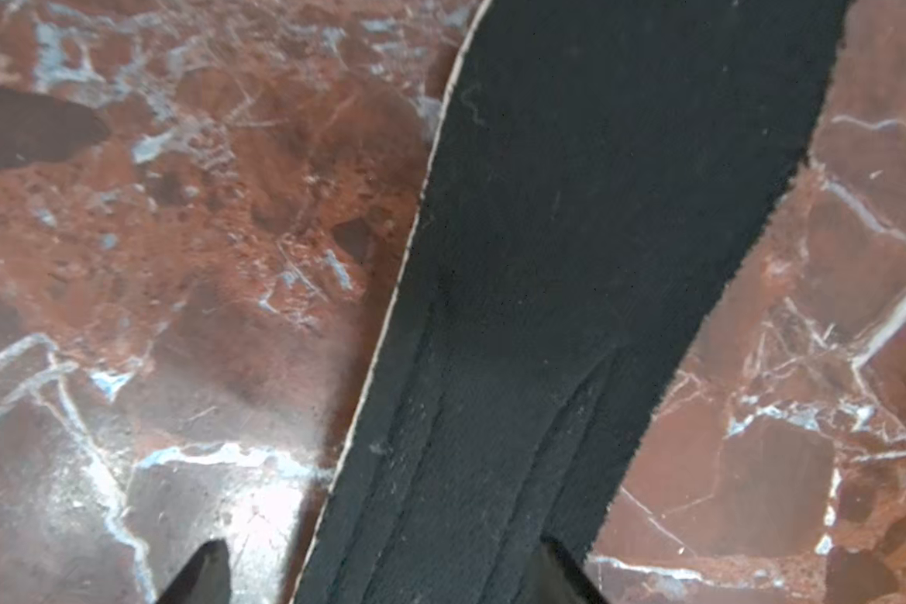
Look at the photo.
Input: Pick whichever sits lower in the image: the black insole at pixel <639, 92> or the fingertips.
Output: The fingertips
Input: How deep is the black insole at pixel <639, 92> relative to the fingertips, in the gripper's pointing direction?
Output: ~55 millimeters
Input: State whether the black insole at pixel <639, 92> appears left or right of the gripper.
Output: Right
